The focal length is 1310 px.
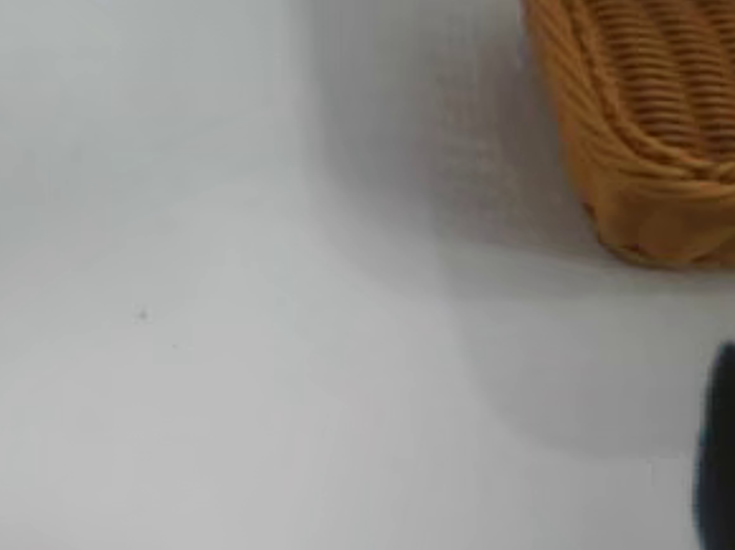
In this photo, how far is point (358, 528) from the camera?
37.8 centimetres

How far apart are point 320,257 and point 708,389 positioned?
325 millimetres

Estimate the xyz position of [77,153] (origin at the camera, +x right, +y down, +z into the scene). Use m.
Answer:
(-0.102, -0.043, 0.455)

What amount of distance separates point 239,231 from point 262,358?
0.053 m

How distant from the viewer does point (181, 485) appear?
37.9 cm

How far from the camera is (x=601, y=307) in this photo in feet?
1.431

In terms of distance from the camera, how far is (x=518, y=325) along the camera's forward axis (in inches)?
16.88

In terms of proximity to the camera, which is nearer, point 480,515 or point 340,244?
point 480,515

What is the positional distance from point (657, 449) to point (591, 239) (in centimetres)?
8.2

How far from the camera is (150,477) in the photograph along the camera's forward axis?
1.246ft

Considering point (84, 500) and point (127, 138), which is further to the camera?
point (127, 138)

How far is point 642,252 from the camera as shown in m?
0.422

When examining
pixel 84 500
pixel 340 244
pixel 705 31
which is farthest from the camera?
pixel 705 31

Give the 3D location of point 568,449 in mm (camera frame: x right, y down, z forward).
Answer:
(60, 52, 401)

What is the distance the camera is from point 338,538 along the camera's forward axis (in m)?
0.375

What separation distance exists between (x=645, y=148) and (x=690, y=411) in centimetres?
25.8

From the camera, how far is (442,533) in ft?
1.247

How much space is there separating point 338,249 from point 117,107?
0.330 feet

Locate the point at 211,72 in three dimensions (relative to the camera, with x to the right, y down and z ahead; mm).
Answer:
(-59, -76, 486)

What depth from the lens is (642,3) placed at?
516mm

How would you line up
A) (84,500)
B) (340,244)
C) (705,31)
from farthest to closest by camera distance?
1. (705,31)
2. (340,244)
3. (84,500)

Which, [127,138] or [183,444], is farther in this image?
[127,138]

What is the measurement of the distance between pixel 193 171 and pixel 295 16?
0.091 m
